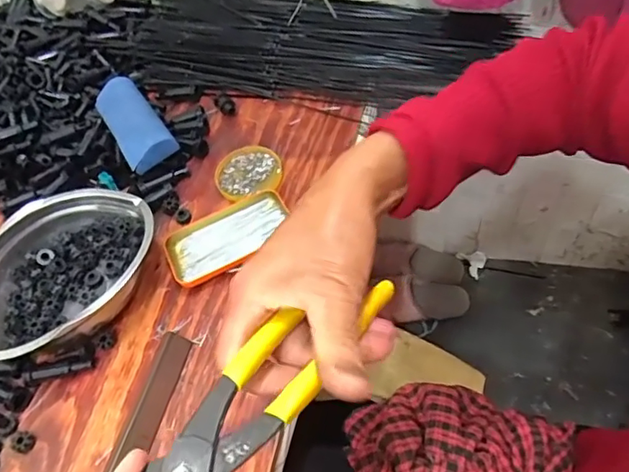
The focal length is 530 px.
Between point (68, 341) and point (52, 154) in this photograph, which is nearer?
point (68, 341)

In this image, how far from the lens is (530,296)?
1399mm

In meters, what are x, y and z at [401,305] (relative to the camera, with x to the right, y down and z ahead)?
(0.220, 0.173, 1.350)

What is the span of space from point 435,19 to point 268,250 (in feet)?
2.108

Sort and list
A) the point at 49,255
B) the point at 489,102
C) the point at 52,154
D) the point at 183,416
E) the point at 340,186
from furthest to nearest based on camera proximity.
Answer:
the point at 52,154, the point at 49,255, the point at 183,416, the point at 489,102, the point at 340,186

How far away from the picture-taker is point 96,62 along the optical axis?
0.857m

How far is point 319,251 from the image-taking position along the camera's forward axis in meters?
0.273

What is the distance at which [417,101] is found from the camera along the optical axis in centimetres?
31.9

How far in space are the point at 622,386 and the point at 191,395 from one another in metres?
1.076

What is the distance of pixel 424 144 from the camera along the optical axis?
12.47 inches

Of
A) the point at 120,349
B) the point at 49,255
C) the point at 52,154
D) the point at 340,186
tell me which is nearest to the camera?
the point at 340,186

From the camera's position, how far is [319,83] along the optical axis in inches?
29.95

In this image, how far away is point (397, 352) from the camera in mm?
1177

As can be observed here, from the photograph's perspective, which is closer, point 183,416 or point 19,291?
point 183,416

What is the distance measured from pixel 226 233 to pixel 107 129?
255 mm

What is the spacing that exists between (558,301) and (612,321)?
0.130 metres

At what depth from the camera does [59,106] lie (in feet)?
2.552

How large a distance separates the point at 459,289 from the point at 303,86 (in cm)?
82.9

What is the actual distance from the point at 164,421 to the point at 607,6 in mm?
704

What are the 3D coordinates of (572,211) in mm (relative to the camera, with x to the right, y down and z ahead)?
(610, -61, 1244)

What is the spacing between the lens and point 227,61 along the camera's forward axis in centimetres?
81.0

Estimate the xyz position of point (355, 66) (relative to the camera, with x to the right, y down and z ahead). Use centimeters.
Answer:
(6.0, -25.1, 77.2)

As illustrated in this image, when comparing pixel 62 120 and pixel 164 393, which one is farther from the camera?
pixel 62 120
